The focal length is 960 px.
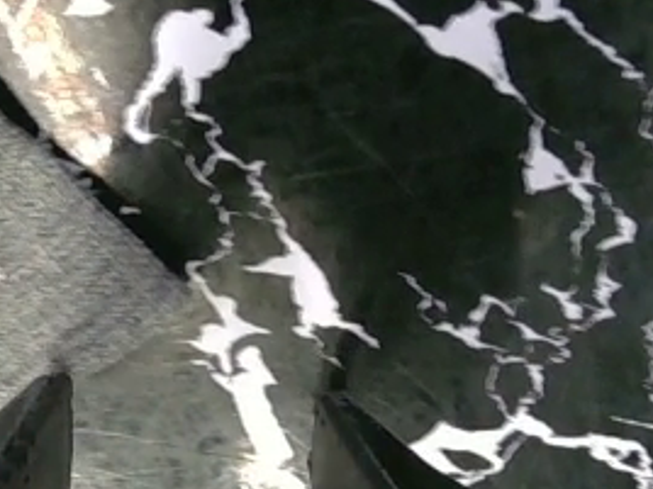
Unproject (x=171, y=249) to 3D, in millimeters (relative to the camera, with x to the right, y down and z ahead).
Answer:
(-22, 1, 137)

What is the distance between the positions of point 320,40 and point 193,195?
0.03 meters

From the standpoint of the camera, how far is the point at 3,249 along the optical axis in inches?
5.40

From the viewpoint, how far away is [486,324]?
141 mm

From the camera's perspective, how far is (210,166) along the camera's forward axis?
12.9 centimetres

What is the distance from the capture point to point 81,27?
119 mm

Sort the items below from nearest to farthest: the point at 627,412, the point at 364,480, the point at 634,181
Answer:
1. the point at 364,480
2. the point at 634,181
3. the point at 627,412

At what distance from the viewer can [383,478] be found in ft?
0.34

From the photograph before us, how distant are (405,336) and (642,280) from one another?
0.03 metres

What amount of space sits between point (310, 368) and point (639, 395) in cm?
4.8

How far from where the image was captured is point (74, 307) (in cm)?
14.2

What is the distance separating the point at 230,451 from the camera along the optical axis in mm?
158

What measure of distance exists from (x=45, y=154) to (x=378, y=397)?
2.47 inches

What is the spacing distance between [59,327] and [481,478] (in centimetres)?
7.2

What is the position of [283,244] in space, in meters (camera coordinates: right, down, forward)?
(-0.006, 0.000, 0.135)

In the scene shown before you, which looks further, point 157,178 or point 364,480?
point 157,178

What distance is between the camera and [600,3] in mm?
115

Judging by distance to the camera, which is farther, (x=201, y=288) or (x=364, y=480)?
(x=201, y=288)

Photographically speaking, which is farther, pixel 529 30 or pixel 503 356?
pixel 503 356

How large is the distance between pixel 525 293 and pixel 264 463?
0.173 feet

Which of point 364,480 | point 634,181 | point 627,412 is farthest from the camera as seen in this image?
point 627,412

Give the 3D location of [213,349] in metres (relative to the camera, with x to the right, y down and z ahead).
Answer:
(-0.018, 0.016, 0.146)

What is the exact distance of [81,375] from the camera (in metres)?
0.15
